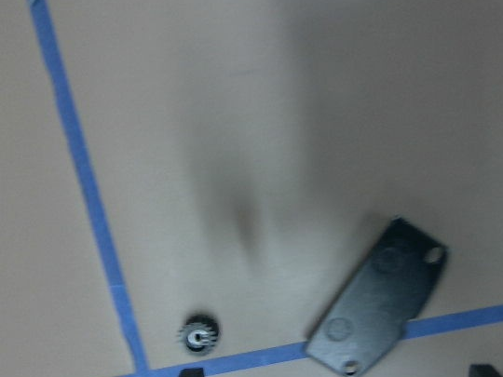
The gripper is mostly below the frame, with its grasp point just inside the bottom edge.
Input: What's the lateral misalignment of the gear at pixel [199, 334] relative to the jaws? Roughly is fine. Don't use digits.
Output: seven centimetres left
Input: What's the approach-axis offset to the gear at pixel [199, 334] from the fingertips? Roughly is fine. Don't use digits.
Output: nine centimetres
